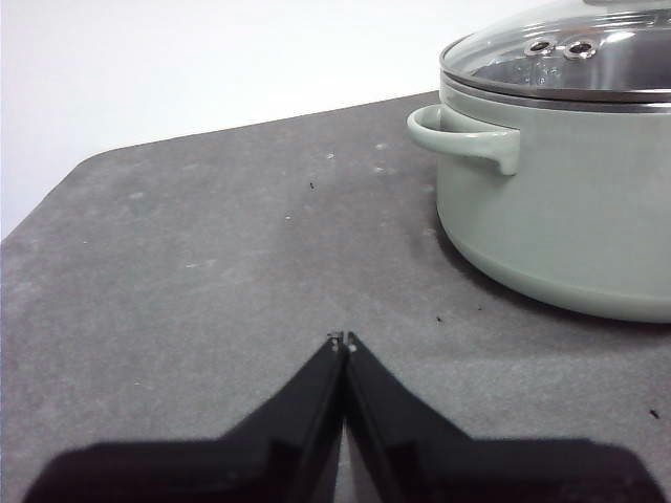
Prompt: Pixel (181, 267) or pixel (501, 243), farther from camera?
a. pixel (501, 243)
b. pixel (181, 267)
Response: b

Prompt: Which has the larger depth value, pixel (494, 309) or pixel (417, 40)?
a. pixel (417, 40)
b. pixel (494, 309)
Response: a

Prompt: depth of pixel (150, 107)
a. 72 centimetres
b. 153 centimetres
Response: a

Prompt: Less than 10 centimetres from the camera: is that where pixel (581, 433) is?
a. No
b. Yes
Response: a

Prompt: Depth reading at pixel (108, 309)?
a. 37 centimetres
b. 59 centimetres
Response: a

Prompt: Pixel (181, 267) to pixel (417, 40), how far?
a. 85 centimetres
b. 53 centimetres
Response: b

